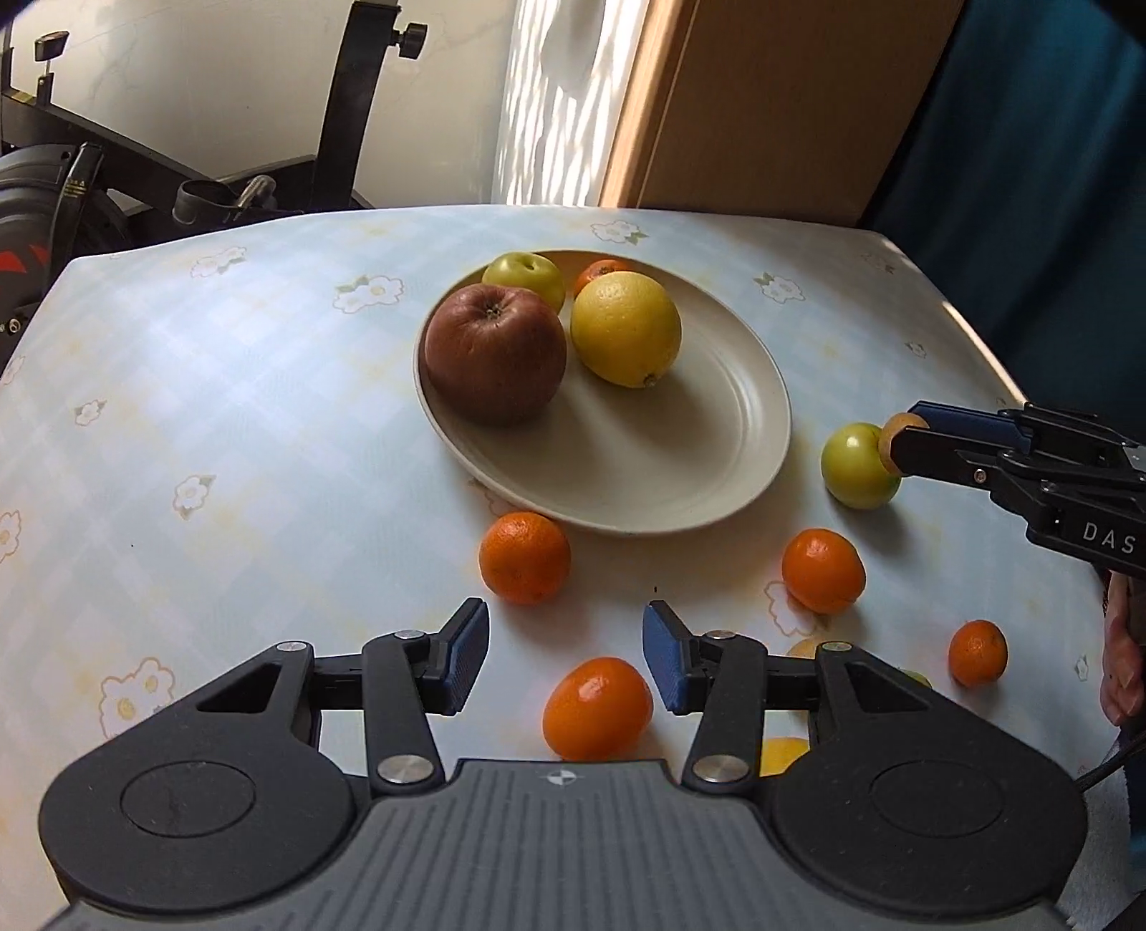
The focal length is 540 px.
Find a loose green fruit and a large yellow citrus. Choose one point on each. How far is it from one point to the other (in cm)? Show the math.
Loose green fruit: at (856, 466), depth ≈ 25.0 cm
Large yellow citrus: at (625, 328), depth ≈ 24.3 cm
Gap in the image plane ≈ 13.8 cm
Depth gap = 25.0 - 24.3 = 0.7 cm
Straight-line distance = √(gap in the image plane² + depth gap²) = √(13.8² + 0.7²) = 13.8 cm
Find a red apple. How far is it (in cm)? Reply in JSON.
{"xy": [495, 355], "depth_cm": 21.6}
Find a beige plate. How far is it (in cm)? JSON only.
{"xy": [645, 459], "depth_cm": 26.3}
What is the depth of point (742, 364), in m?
0.300
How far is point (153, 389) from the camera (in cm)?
23.6
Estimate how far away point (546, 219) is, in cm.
38.6
